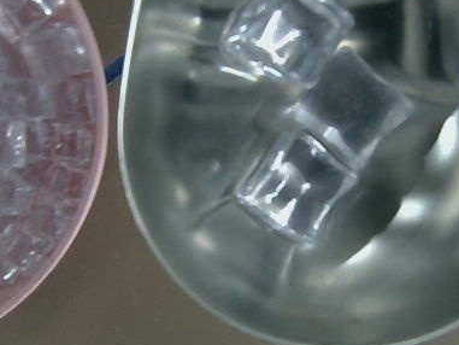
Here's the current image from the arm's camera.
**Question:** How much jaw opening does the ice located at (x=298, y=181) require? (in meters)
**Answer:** 0.021 m

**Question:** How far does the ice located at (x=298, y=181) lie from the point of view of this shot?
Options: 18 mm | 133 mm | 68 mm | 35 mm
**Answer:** 133 mm

